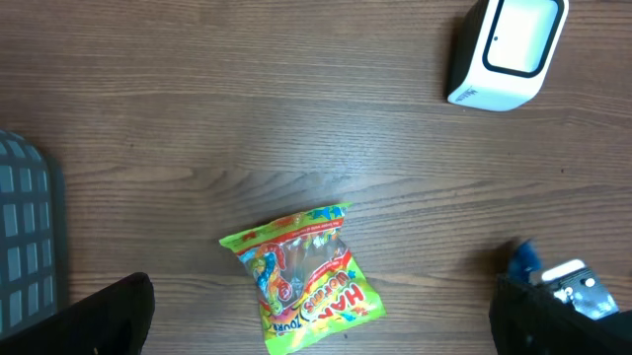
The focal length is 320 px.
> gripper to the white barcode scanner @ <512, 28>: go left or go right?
Right
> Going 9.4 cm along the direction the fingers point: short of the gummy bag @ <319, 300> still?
Yes
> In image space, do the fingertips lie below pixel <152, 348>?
No
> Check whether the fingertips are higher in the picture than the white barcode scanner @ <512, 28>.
No
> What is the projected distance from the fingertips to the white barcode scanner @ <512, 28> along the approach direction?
30 cm
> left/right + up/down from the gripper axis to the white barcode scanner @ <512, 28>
Right by 21 cm, up by 7 cm
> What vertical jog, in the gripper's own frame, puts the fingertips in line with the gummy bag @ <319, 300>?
Down by 21 cm
